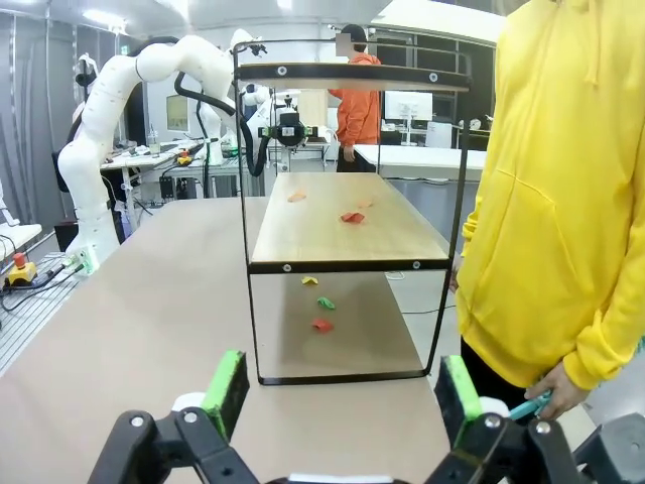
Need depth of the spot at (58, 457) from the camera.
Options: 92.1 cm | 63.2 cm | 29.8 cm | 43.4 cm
29.8 cm
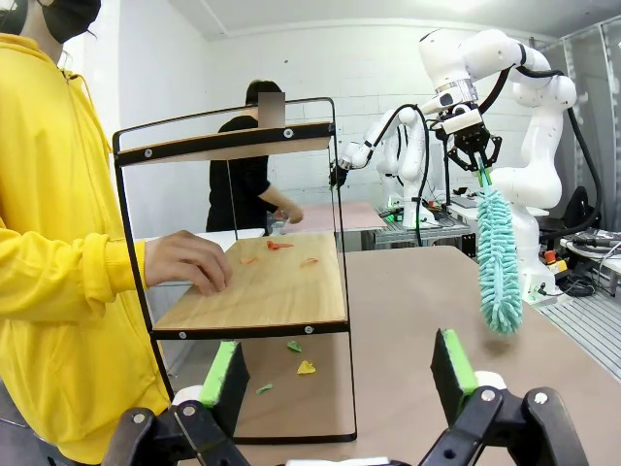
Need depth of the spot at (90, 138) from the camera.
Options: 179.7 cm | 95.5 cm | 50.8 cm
50.8 cm
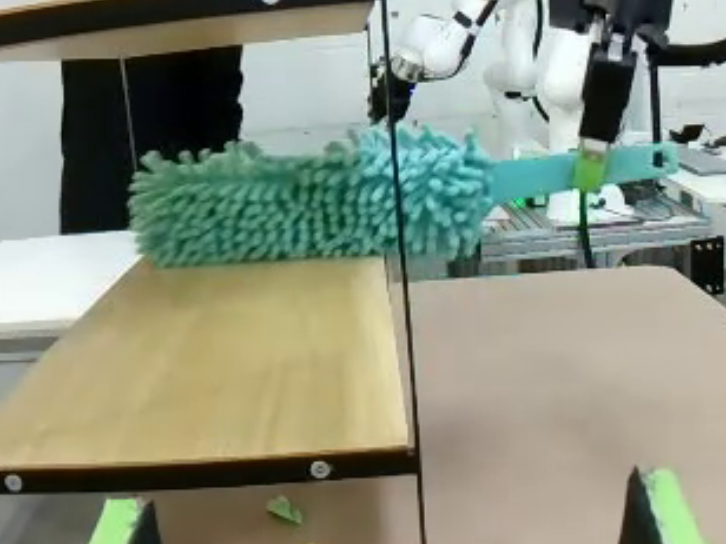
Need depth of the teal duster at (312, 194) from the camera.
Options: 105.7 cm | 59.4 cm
59.4 cm
